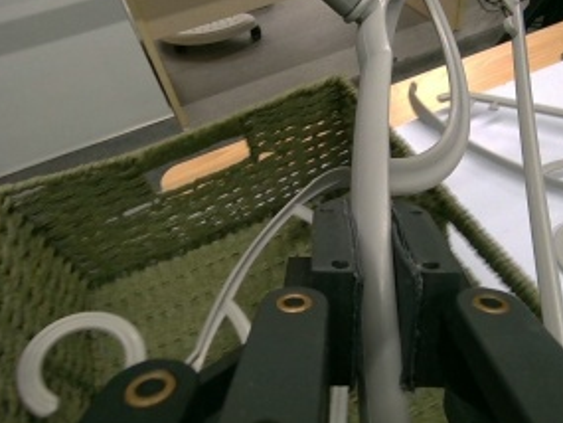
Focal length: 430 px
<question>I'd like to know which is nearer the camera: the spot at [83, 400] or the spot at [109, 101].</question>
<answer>spot at [83, 400]</answer>
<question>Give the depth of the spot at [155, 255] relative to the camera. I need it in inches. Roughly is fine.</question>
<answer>15</answer>
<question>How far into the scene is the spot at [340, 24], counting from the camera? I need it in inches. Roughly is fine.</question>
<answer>71</answer>
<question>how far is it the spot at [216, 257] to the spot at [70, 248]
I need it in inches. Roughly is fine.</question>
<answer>4</answer>
